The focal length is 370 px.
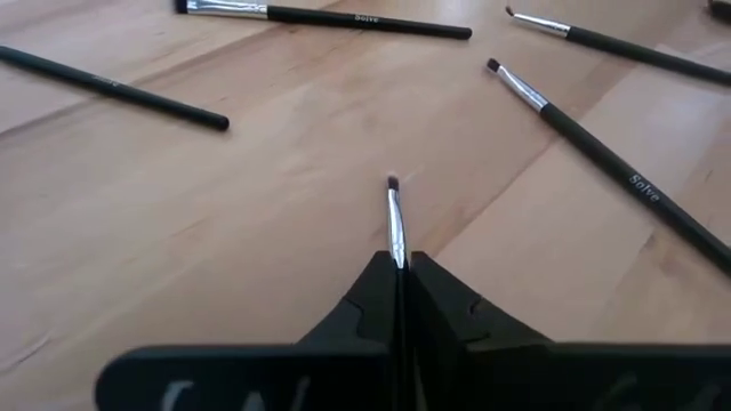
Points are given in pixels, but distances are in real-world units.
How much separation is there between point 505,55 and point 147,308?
151mm

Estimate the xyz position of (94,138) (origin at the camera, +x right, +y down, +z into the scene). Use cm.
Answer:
(-8.1, -2.1, 10.8)

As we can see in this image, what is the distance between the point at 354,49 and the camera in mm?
140

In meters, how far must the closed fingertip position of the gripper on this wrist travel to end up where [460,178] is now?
0.03

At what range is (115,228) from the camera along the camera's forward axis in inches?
3.61

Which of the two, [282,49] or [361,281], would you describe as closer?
[361,281]

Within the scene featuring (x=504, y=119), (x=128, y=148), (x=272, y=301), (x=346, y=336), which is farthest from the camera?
(x=504, y=119)

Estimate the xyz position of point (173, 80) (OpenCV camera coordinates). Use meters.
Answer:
(-0.065, -0.043, 0.122)

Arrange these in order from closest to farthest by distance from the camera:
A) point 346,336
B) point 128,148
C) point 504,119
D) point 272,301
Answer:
point 346,336, point 272,301, point 128,148, point 504,119

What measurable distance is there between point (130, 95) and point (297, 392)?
12.5cm

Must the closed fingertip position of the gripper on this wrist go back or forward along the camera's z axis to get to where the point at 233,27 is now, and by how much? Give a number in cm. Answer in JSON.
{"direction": "forward", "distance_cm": 3.3}

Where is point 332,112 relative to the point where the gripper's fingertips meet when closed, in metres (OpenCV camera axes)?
(-0.022, -0.050, 0.010)

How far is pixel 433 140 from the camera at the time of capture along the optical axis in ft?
0.39

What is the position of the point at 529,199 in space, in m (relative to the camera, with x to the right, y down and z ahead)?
(0.048, -0.003, 0.110)

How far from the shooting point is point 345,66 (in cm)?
13.4

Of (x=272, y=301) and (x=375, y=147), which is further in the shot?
(x=375, y=147)

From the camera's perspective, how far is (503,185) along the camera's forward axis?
11.2 centimetres

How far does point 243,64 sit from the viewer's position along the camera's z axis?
129 millimetres

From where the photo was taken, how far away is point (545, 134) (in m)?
0.13

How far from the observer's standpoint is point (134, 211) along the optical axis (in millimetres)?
95

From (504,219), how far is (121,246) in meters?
0.10

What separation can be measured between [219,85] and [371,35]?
0.06 meters

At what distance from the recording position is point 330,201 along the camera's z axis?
0.334 ft

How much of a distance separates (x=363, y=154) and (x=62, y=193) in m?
0.08

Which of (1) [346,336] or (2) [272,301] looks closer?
(1) [346,336]

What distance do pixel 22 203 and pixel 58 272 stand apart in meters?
0.03

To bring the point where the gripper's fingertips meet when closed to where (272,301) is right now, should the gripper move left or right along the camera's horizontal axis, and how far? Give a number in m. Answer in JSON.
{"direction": "left", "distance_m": 0.032}
